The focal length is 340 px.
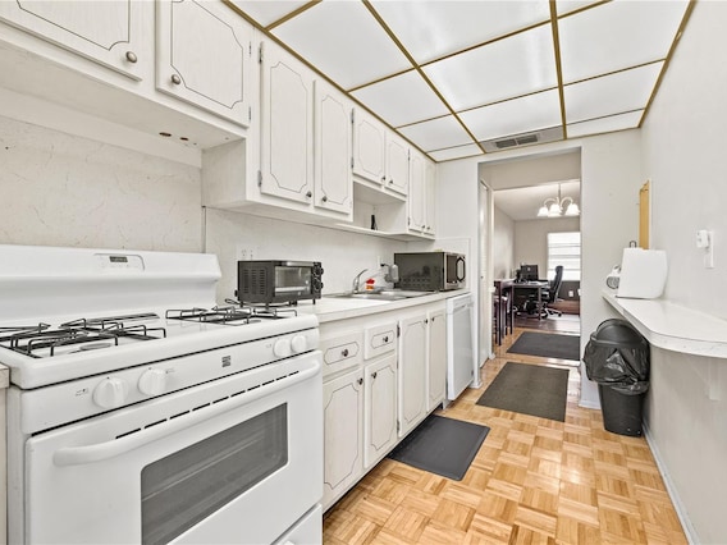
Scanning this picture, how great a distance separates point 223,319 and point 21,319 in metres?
0.57

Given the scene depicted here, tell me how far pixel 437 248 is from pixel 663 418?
6.87 feet

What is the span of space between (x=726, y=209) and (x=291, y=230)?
191 cm

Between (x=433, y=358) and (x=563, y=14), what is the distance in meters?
2.01

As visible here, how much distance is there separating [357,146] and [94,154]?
1390 mm

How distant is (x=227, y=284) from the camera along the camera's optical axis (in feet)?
5.57

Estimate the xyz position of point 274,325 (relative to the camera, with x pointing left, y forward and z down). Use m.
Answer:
(0.28, 1.09, 0.17)

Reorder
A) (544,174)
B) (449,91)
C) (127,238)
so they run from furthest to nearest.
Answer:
1. (544,174)
2. (449,91)
3. (127,238)

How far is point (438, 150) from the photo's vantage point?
3.11 metres

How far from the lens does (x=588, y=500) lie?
1621mm

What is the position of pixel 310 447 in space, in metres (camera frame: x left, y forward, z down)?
(0.19, 1.21, 0.62)

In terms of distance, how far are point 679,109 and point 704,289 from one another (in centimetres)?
95

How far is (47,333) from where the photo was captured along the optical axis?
0.85 meters

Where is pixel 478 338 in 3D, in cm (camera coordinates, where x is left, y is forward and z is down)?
(-110, 328, 63)

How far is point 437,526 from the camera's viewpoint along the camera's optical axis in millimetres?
1460

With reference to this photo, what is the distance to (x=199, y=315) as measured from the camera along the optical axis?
118cm

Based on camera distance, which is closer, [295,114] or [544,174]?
[295,114]

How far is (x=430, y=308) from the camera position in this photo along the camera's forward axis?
239 cm

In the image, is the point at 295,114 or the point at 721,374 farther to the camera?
the point at 295,114

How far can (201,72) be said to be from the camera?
1273 mm

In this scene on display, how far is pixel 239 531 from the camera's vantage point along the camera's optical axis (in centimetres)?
94

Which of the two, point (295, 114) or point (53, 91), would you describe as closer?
point (53, 91)

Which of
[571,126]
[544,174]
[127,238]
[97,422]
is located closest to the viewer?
[97,422]
